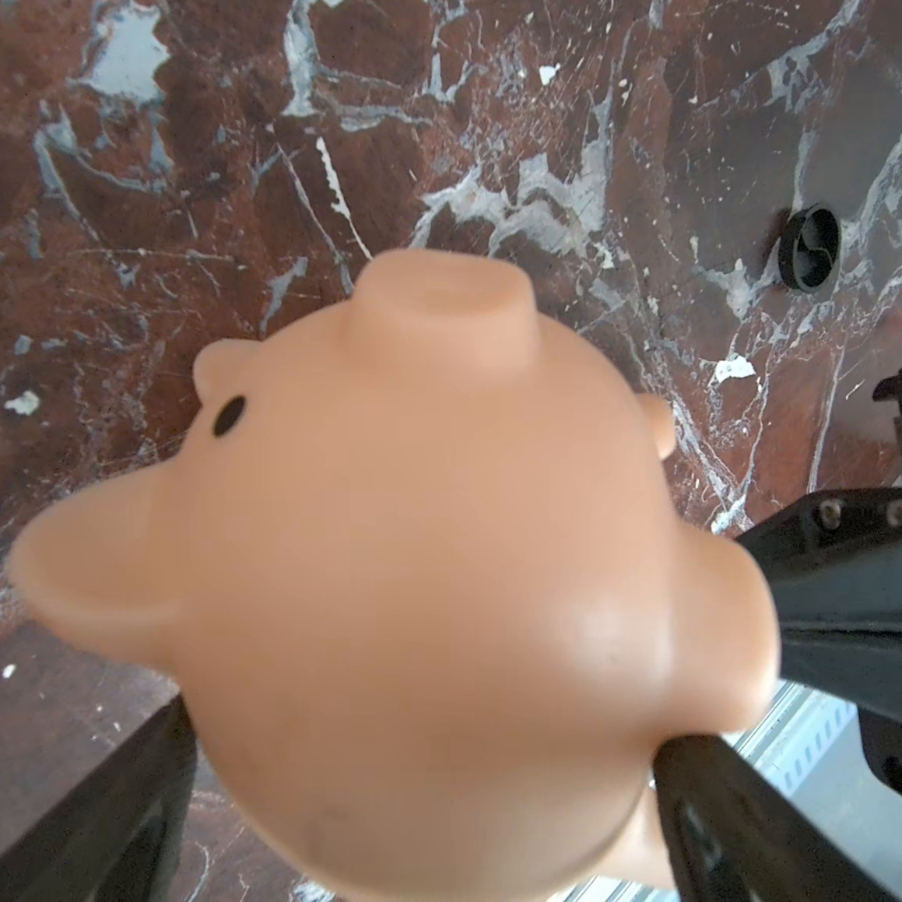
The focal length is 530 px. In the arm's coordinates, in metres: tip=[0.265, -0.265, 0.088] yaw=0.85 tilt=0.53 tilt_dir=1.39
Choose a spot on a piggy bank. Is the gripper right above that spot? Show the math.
Piggy bank: at (437, 615)
Where the gripper would land: (422, 729)
Gap right in the image ≈ -0.008 m, after correcting for the viewing angle (in raw pixels, the point is right of the landing spot)
Gap up in the image ≈ 0.035 m
Image right, in the arm's axes = (cos(yaw), sin(yaw)) = (cos(0.85), sin(0.85)) = (0.660, 0.751)
Image up, in the arm's axes = (-sin(yaw), cos(yaw)) = (-0.751, 0.660)
Move = gap right × image right + gap up × image up = -0.008 × (0.660, 0.751) + 0.035 × (-0.751, 0.660) = (-0.032, 0.017) m
Target = tip + move = (0.265, -0.265) + (-0.032, 0.017) = (0.233, -0.248) m
Length of the move = √((-0.032)² + 0.017²) = 0.036 m
Lined up (within 0.02 m)? 0.036 ≥ 0.02, so no
